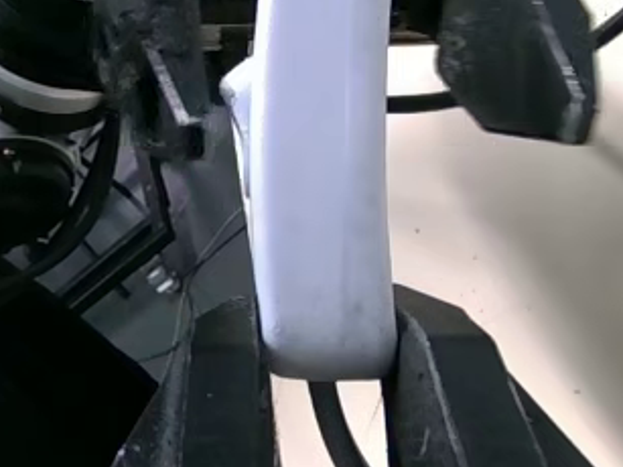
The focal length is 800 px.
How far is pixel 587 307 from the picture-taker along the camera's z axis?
0.801ft

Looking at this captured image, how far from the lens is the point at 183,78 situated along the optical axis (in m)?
0.12

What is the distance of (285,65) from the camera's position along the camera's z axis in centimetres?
8.5

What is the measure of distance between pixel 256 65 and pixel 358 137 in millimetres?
14

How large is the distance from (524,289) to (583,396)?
45 mm

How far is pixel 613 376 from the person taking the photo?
22.6 centimetres

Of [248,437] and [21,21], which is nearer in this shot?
[248,437]

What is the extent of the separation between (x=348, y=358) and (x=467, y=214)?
224mm

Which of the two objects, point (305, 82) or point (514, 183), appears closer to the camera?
point (305, 82)

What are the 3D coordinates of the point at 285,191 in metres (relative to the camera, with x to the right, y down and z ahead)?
(-0.003, -0.004, 0.083)

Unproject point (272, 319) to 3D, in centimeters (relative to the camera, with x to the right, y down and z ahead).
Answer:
(-0.4, 0.9, 8.2)

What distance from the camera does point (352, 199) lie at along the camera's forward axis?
0.08 metres

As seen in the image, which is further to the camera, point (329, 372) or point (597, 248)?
point (597, 248)

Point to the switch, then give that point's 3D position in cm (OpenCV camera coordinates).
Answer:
(327, 102), at (0.2, -1.4, 8.4)

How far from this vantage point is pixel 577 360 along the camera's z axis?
235mm

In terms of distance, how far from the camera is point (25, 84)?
0.29m

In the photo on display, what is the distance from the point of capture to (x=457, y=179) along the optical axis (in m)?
0.31
